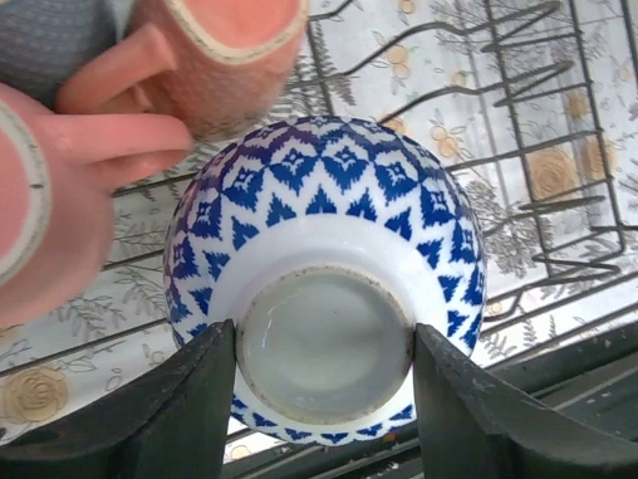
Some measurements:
How much extra distance from the camera does the spot at pixel x=553, y=48 have compared with the spot at pixel x=122, y=449 in meters? Number only.
Answer:
0.284
Guess how far the spot at pixel x=460, y=32 is from the lens. Answer in meters. Number only.
Answer:
0.327
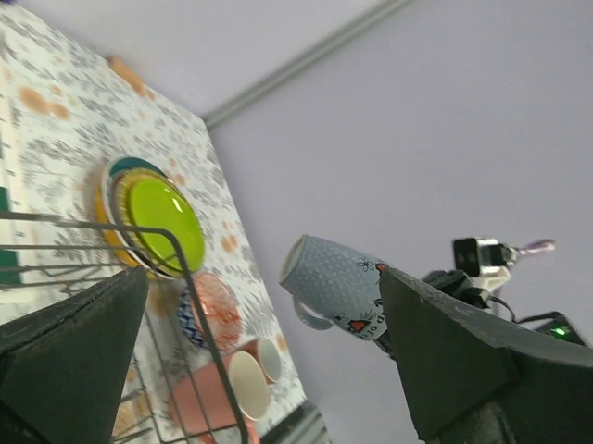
Guess how far the spot at pixel x=312, y=70 is from the lens. Answer in meters. Number only.
Answer:
0.950
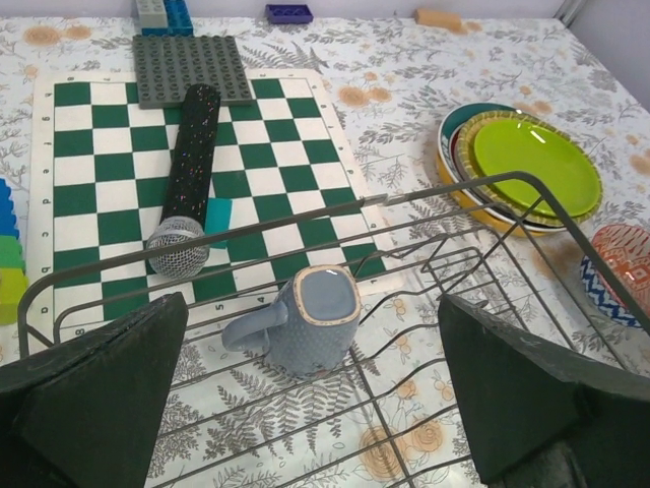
Guess how far the spot at pixel x=330, y=293 is from the lens. Answer in meters. Number only.
Answer:
0.280
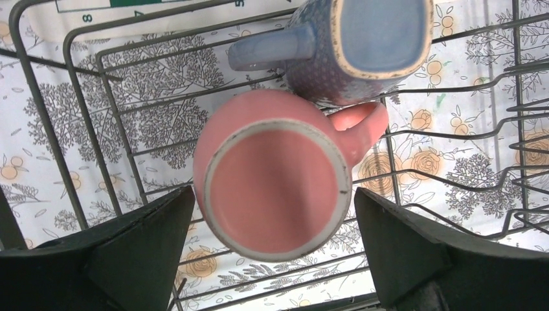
Guess how far the spot at pixel x=463, y=118 is from the lens. Answer in meters. Number only.
Answer:
0.238
